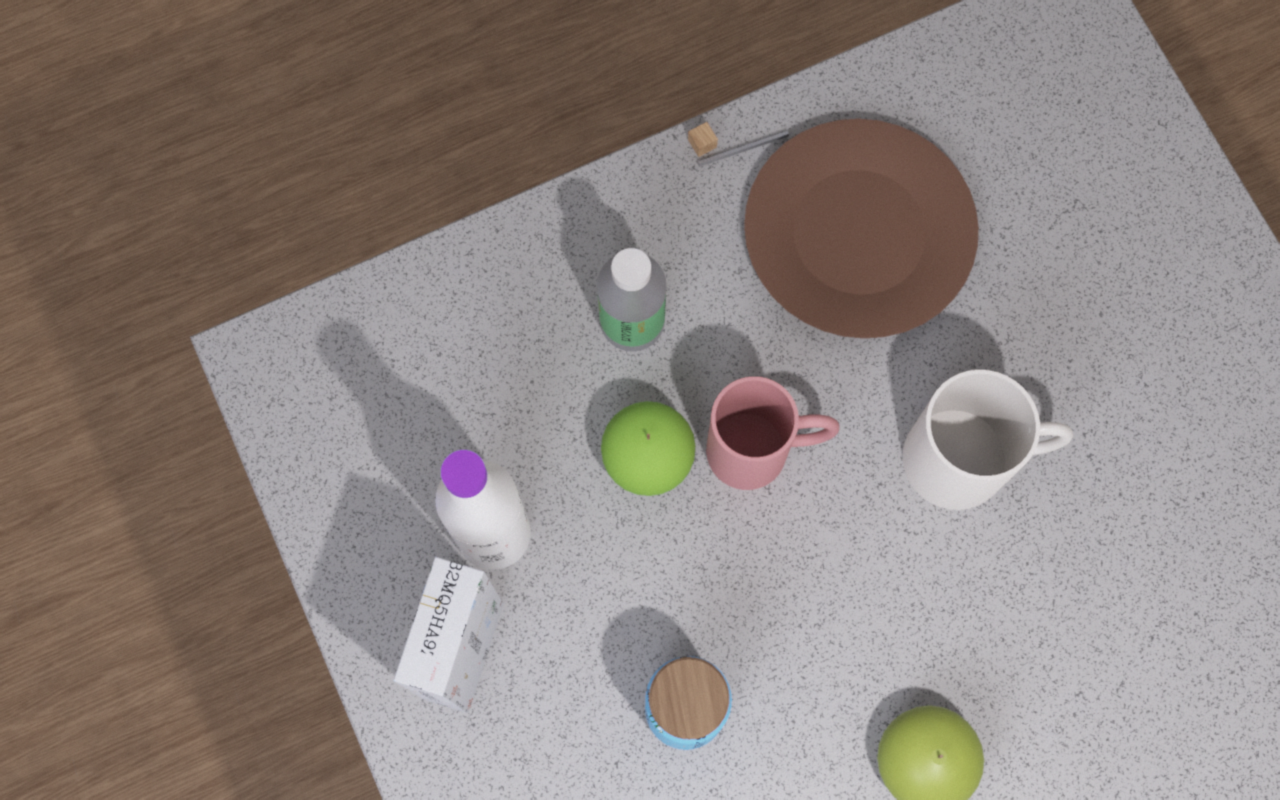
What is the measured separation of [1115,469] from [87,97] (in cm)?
160.6

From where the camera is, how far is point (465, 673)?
3.923 feet

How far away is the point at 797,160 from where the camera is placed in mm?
1386

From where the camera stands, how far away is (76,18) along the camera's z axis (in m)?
2.341

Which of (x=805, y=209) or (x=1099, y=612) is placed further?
(x=805, y=209)

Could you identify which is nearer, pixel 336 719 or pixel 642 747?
pixel 642 747

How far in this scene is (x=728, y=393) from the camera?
49.16 inches

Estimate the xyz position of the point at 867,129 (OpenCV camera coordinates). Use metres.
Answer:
(0.195, -0.232, 1.391)

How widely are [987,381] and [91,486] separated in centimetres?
136.0

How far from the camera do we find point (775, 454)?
1224mm

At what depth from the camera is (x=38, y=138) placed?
2293 millimetres

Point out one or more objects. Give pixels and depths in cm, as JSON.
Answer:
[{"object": "bottle", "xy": [482, 510], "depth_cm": 114.5}]

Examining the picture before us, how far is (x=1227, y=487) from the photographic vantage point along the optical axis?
1324mm

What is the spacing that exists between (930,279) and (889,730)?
1.244ft

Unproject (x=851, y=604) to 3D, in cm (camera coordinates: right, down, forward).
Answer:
(16.9, 16.4, 130.0)

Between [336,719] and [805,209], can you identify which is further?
[336,719]

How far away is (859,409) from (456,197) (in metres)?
1.065

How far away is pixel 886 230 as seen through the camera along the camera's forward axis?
137.8cm
